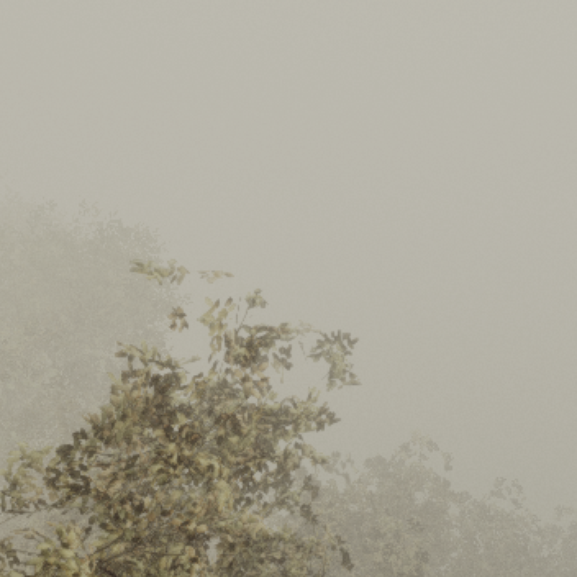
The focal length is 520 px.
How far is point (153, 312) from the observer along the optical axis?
2290 centimetres

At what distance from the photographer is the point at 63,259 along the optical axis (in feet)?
66.7

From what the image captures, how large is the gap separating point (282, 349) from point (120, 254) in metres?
14.8

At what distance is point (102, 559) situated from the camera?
559cm

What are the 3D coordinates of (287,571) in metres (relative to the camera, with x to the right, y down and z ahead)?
(0.09, 4.54, 8.59)

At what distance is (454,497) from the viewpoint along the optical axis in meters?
20.3

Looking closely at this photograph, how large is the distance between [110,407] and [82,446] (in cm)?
64

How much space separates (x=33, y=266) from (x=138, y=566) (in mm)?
16620

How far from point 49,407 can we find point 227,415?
14.5m

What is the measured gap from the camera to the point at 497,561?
74.4 ft

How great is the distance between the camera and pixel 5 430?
63.4 ft

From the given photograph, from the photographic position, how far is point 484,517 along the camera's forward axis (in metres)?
22.6

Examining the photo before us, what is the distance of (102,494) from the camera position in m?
5.75

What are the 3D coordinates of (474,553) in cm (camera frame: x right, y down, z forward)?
(835, 1172, 2223)

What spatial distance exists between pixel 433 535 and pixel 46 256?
18.2 meters

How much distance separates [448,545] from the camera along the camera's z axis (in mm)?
22087

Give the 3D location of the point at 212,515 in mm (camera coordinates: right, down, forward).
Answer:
(-821, 2720, 6555)
